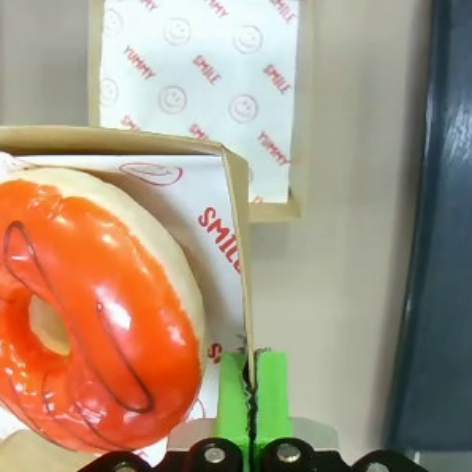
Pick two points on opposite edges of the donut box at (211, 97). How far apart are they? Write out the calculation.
Actual size: about 14.3 cm
Edges: (90, 93), (310, 101)
Size in pixels = sqrt((310 - 90)^2 + (101 - 93)^2) = 220 px
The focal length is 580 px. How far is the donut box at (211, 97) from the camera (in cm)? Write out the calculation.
Depth = focal length * actual size / size in pixels = 580 * 14.3 / 220 = 37.7 cm
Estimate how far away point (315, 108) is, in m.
0.356
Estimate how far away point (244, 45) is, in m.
0.343
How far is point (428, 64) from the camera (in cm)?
33.7
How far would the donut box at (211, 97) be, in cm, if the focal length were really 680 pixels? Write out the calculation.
Depth = focal length * actual size / size in pixels = 680 * 14.3 / 220 = 44.2 cm
